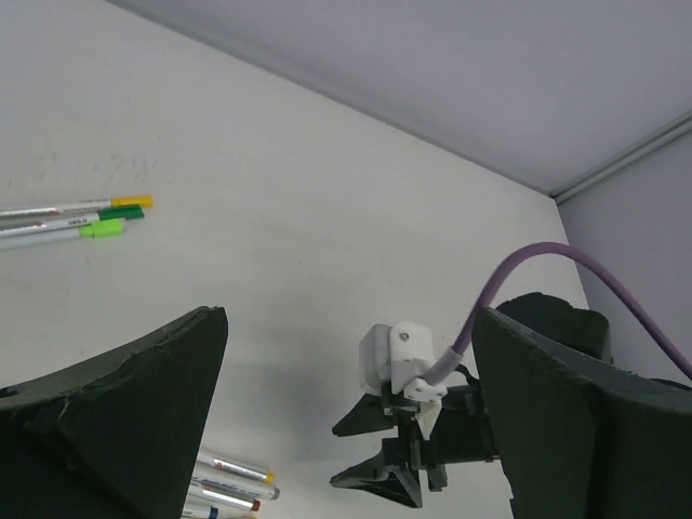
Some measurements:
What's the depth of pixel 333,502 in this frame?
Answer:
approx. 41.7 cm
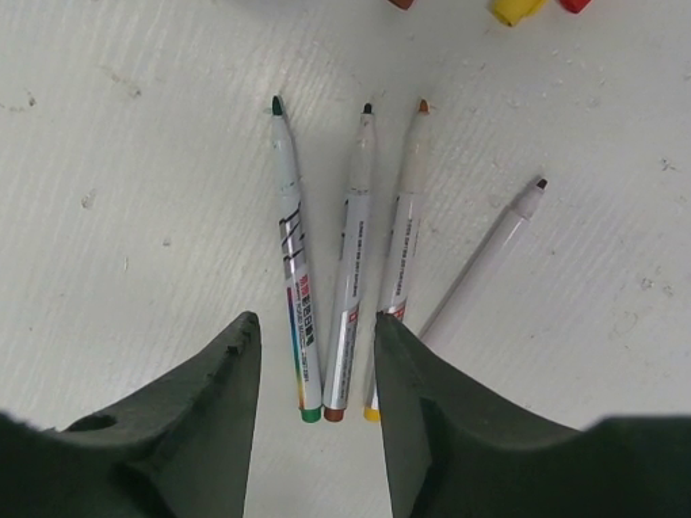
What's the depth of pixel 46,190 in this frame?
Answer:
approx. 20.9 cm
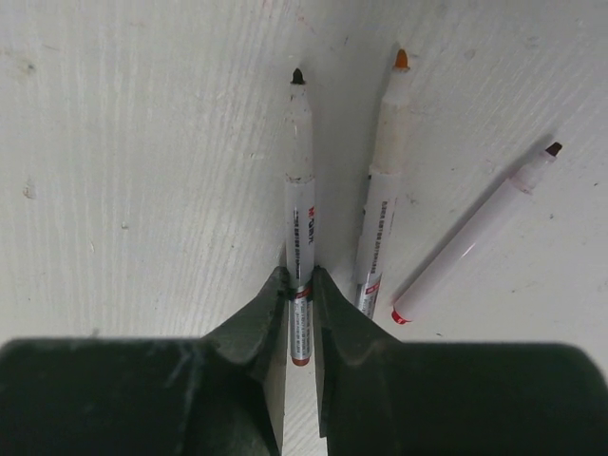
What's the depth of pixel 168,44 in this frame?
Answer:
approx. 10.1 cm
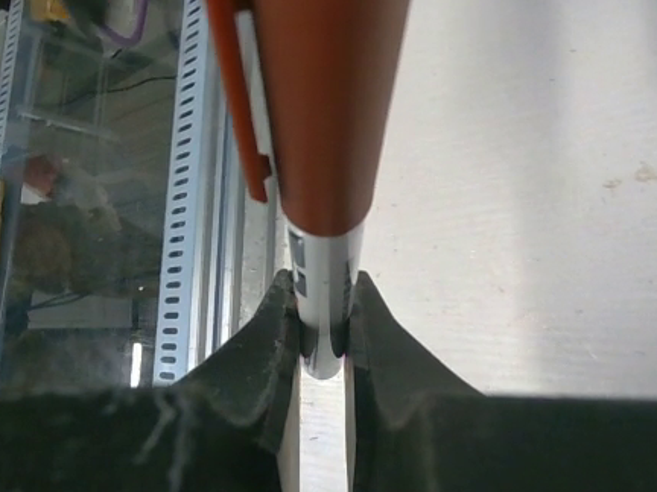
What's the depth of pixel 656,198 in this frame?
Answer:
approx. 23.3 cm
